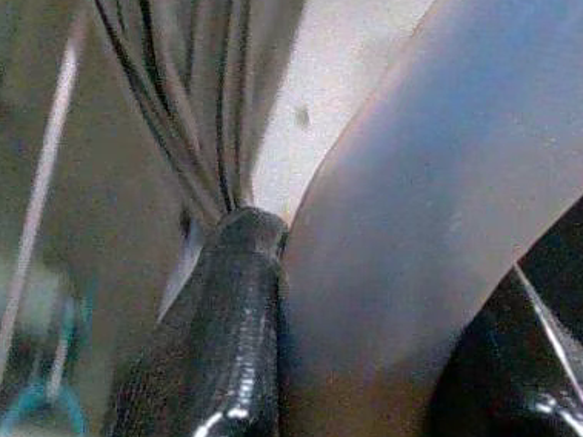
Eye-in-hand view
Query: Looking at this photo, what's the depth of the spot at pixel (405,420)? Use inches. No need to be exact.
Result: Measured from the camera, the spot at pixel (405,420) is 3 inches away.
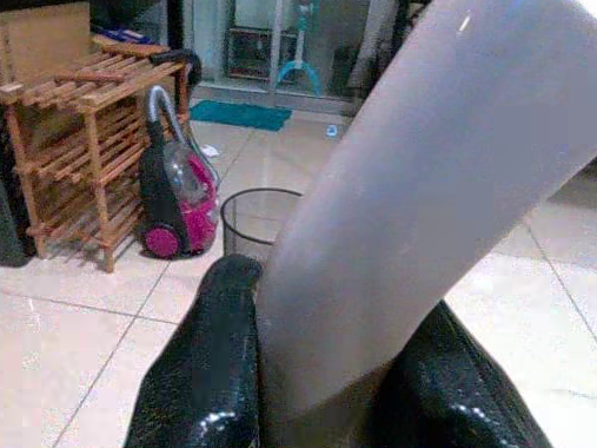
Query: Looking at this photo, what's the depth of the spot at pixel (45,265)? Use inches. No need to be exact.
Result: Measured from the camera, the spot at pixel (45,265) is 45 inches away.
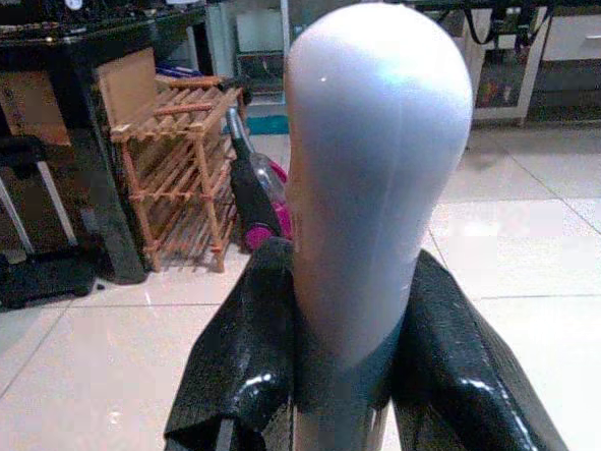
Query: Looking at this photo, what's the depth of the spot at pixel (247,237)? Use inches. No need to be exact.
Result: Measured from the camera, the spot at pixel (247,237) is 48 inches away.
